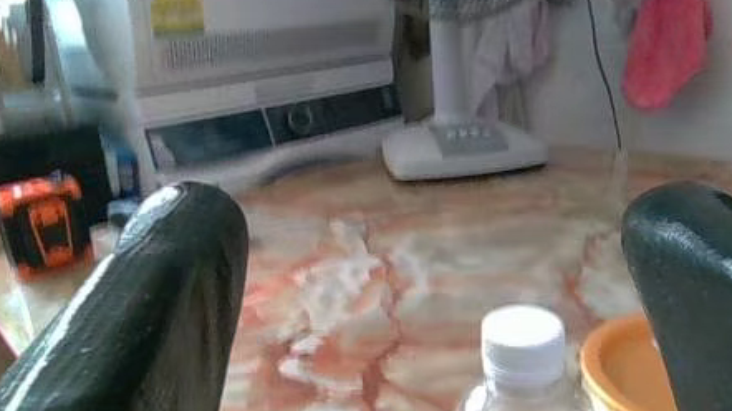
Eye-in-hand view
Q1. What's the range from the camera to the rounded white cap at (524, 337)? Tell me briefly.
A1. Around 24.7 cm.

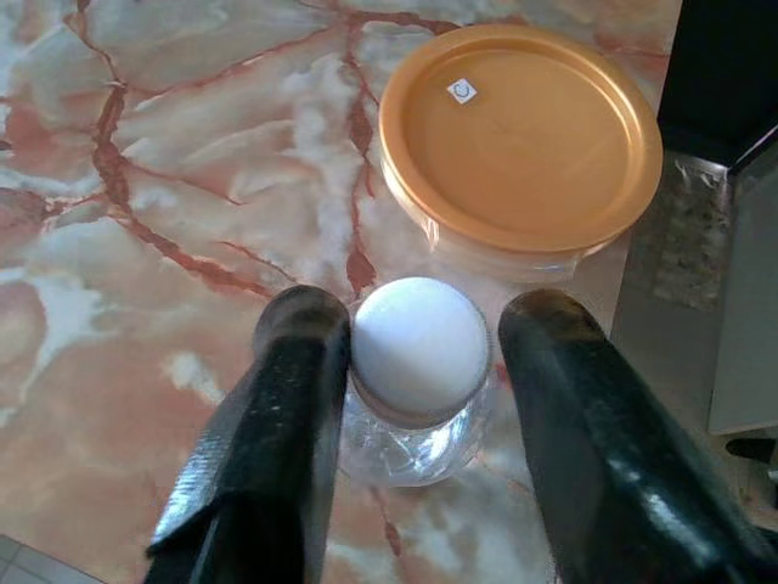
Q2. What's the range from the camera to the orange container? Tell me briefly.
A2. Around 22.7 cm.

